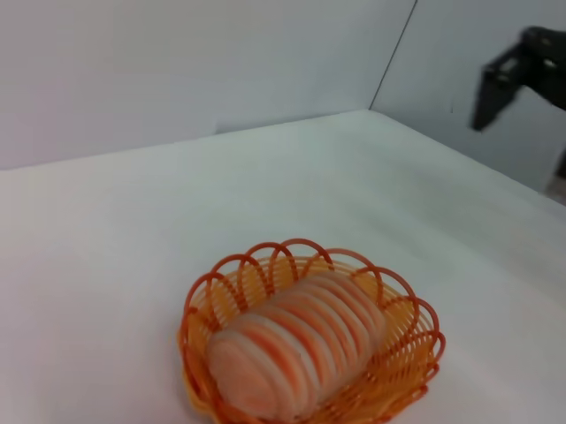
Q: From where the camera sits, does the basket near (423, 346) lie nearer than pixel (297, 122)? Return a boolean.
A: true
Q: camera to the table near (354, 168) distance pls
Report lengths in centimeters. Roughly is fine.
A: ~63 cm
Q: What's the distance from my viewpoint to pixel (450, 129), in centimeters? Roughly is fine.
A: ~82 cm
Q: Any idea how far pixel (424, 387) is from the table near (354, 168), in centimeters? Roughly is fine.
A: ~38 cm
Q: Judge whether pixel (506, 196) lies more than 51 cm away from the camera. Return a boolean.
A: true
